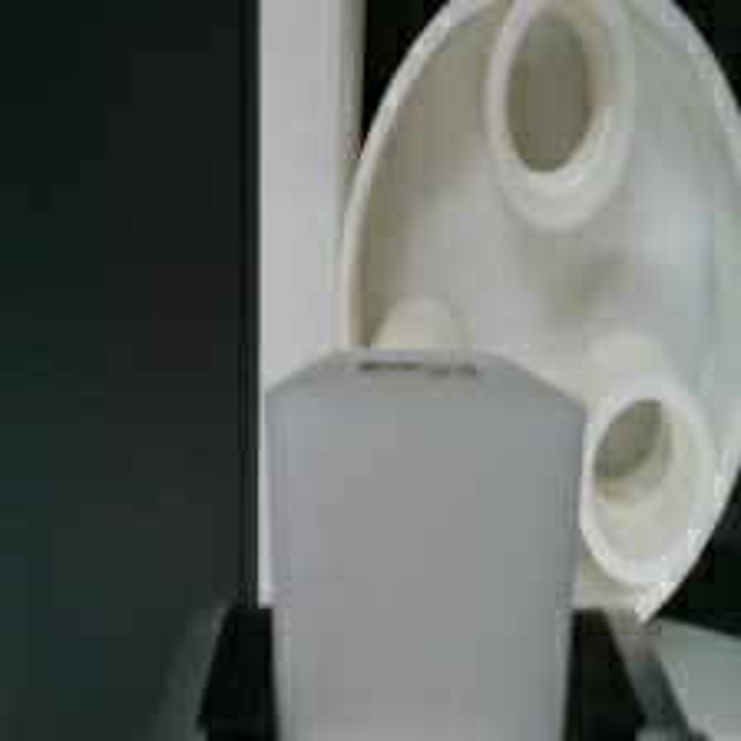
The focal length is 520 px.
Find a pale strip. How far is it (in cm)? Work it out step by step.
Location: (312, 167)
Opposite edges: (259, 196), (345, 196)
Span in the image = 345 - 259 = 86 px
True span ≈ 2.2 cm
Depth = focal length · true span / span in the image = 520 · 2.2 / 86 = 13.3 cm
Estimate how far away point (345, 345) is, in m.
0.14
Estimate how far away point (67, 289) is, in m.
0.18
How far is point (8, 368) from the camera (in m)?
0.19
